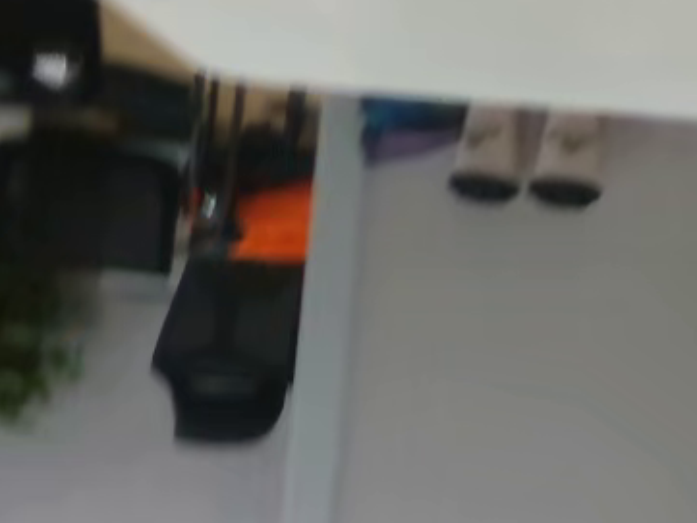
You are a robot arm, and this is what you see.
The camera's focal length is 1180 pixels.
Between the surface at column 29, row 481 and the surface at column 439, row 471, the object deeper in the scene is the surface at column 29, row 481.
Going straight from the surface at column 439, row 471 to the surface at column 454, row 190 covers 1.2ft.
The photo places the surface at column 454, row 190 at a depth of 5.1ft.
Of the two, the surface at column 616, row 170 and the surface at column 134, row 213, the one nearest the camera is the surface at column 616, row 170.
